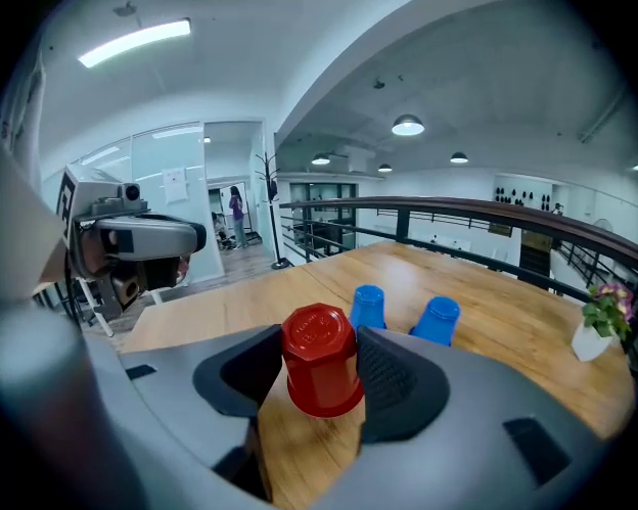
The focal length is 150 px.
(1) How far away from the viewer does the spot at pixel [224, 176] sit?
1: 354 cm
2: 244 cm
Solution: 1
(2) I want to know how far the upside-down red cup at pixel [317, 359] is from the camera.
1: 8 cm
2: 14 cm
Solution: 1
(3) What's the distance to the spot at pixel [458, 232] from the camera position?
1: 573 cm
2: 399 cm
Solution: 2
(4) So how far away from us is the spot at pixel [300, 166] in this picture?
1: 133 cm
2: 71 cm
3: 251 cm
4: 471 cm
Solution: 4
